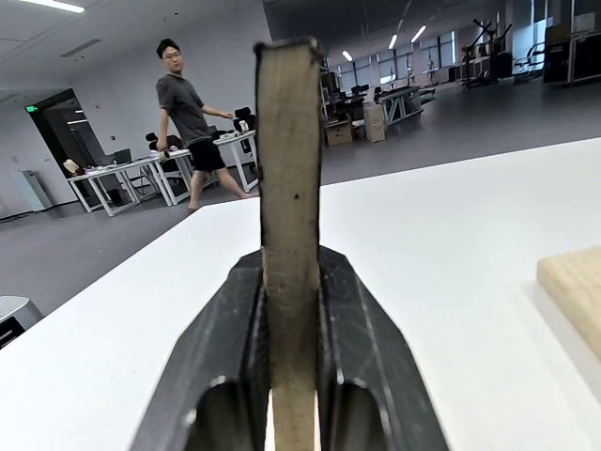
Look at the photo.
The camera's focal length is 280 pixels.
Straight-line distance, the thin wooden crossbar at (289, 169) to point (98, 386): 263 mm.
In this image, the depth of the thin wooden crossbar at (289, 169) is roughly 61 mm.
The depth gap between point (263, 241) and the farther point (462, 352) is 104 mm.
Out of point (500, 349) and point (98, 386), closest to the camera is point (500, 349).
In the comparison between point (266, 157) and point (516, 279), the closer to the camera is point (266, 157).
